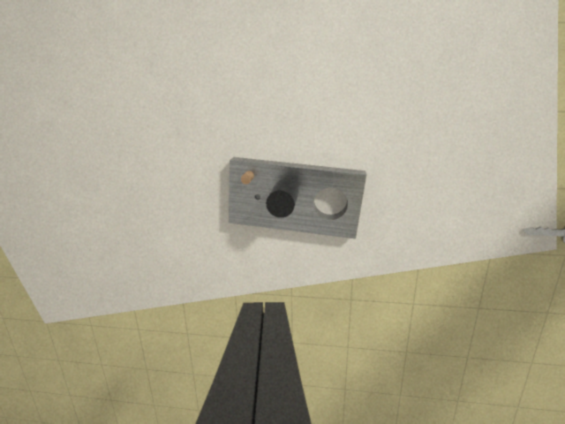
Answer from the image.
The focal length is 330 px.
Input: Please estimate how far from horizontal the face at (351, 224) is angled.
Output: 0°
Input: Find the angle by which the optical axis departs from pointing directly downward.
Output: 22°
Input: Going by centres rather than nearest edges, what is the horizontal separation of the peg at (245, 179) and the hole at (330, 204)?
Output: 0.067 m
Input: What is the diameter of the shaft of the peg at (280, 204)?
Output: 0.020 m
